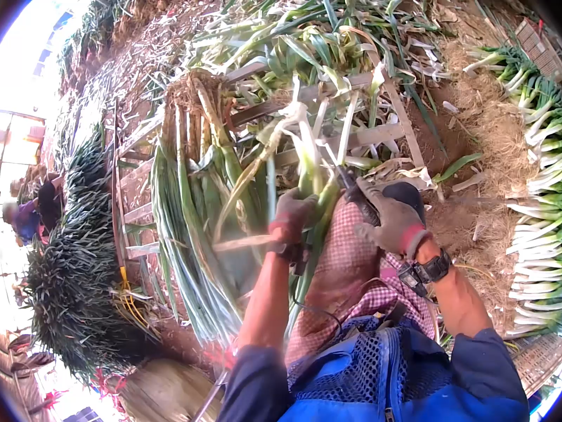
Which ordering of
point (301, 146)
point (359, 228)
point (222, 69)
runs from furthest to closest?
point (222, 69), point (301, 146), point (359, 228)

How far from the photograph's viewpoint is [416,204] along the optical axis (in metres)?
0.384

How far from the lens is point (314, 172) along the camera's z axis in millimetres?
498

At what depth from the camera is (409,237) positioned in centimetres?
29.2

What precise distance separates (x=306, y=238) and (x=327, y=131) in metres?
0.485

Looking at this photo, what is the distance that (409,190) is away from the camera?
0.397 meters

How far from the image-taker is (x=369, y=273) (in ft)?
1.340

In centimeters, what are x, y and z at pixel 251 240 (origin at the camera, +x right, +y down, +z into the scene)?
(-7.1, 7.3, 52.3)

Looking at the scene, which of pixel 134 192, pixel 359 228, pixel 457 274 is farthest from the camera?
pixel 134 192

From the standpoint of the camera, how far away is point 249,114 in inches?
23.41

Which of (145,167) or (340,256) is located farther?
(145,167)

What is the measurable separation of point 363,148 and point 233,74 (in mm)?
541

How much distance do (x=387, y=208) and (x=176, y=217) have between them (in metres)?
0.535

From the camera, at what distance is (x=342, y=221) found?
0.426 meters

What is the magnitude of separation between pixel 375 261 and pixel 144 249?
76.9 centimetres

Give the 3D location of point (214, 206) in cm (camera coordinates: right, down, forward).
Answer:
(-17.9, -1.3, 55.9)

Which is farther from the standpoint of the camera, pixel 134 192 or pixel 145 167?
pixel 134 192

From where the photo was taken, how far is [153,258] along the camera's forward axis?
1.061 m

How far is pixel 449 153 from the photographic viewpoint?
66.3cm

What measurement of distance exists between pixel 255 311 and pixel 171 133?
0.579 metres

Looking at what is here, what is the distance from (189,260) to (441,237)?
0.919m

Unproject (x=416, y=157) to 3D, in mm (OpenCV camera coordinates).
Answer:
(348, -141, 464)

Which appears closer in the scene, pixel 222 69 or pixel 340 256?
pixel 340 256
